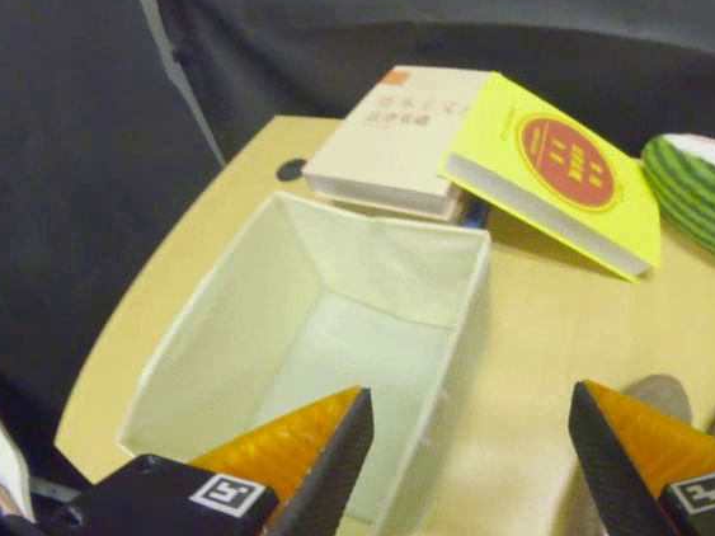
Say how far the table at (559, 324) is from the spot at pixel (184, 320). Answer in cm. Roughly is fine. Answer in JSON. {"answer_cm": 34}
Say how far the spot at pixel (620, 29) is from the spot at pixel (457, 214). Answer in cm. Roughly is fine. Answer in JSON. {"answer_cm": 40}
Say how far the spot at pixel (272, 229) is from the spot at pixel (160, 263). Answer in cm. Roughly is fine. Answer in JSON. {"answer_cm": 32}
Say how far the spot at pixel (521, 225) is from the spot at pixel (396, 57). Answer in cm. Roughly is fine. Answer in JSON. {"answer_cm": 40}
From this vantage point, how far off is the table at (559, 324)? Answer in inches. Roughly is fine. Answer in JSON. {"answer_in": 15}
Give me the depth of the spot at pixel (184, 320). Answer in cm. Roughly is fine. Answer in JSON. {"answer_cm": 29}
